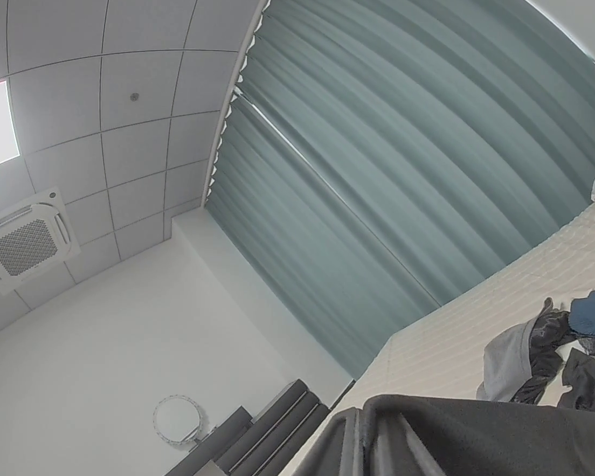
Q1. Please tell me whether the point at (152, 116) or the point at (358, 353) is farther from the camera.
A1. Farther: the point at (358, 353)

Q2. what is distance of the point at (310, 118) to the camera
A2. Its depth is about 6.6ft.

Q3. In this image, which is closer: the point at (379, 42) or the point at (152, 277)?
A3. Going with the point at (379, 42).

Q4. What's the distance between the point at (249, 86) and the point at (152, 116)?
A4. Approximately 2.8ft.

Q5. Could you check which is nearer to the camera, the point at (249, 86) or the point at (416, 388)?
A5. The point at (416, 388).

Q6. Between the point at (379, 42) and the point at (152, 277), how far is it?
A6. roughly 10.8ft

